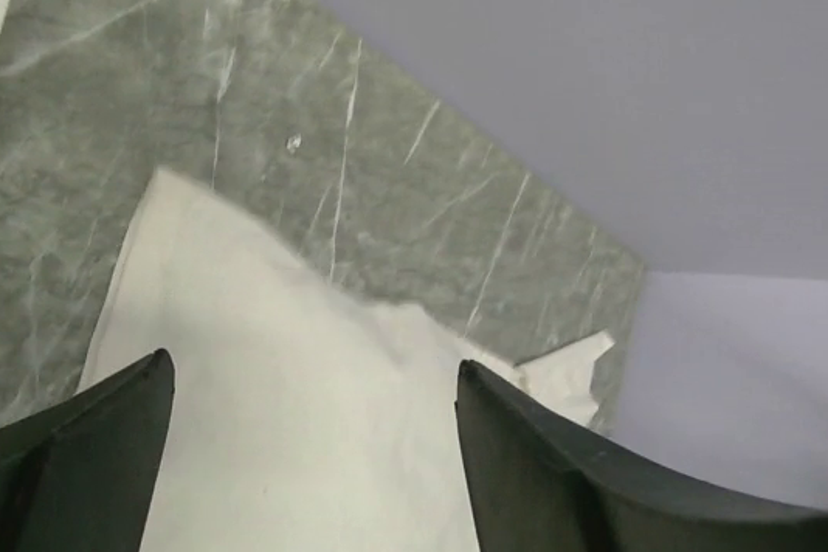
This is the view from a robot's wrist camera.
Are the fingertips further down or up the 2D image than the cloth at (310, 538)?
The fingertips are further up in the 2D image.
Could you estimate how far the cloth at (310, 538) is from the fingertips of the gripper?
The fingertips are 318 mm from the cloth at (310, 538).
